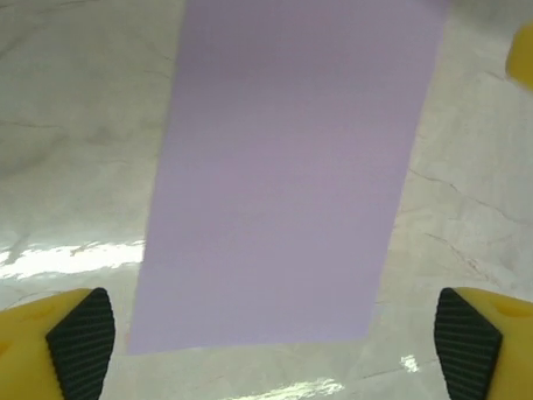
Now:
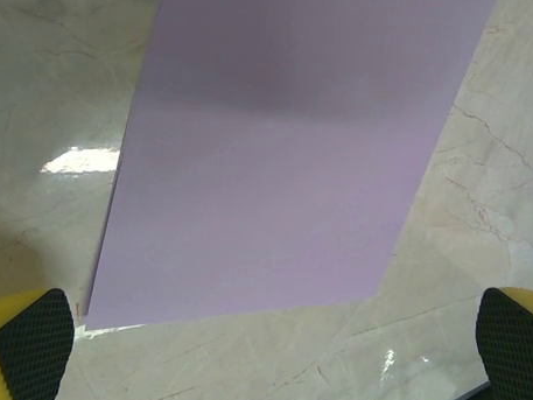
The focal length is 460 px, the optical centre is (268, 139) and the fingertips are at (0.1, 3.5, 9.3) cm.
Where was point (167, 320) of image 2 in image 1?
[192, 349]
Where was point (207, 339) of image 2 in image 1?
[228, 371]
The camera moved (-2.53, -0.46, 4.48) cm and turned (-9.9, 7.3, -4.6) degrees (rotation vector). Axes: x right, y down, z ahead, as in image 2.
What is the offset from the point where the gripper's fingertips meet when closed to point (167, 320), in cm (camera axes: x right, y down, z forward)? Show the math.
Match in image 1: (192, 349)
Lens distortion: small
With the camera's turn undone = (192, 349) rotated by (9.9, -7.3, 4.6) degrees = (123, 255)
Disparity in y = 255 - 320 = -65 px
Pixels from centre = 255 - 139 = 116 px
Depth = (focal length × move down - pixels from centre × move ahead) / disparity = (460 × (-0.46) - 116 × 4.48) / (-65) = (-211.6 - 519.68) / (-65) = -731.28 / (-65) = 11.3 cm
Right of the camera = (x - centre x) × depth / focal length = (167 - 268) × 11.3 / 460 = -2.5 cm
Down from the camera = (y - centre y) × depth / focal length = (320 - 139) × 11.3 / 460 = 4.4 cm
Offset = (right, down, depth) - fingertips = (-2.5, 4.4, 11.3) - (0.1, 3.5, 9.3) = (-2.6, 0.9, 2.0) cm
Would closing now pinch that exact spot? maybe
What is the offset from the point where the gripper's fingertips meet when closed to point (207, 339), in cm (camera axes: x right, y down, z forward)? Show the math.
Match in image 1: (228, 371)
Lens distortion: small
With the camera's turn undone = (228, 371) rotated by (9.9, -7.3, 4.6) degrees = (158, 276)
Disparity in y = 276 - 339 = -63 px
Pixels from centre = 276 - 139 = 137 px
Depth = (focal length × move down - pixels from centre × move ahead) / disparity = (460 × (-0.46) - 137 × 4.48) / (-63) = (-211.6 - 613.76) / (-63) = -825.36 / (-63) = 13.1 cm
Right of the camera = (x - centre x) × depth / focal length = (207 - 268) × 13.1 / 460 = -1.7 cm
Down from the camera = (y - centre y) × depth / focal length = (339 - 139) × 13.1 / 460 = 5.7 cm
Offset = (right, down, depth) - fingertips = (-1.7, 5.7, 13.1) - (0.1, 3.5, 9.3) = (-1.8, 2.2, 3.8) cm
Would closing now pinch that exact spot? no
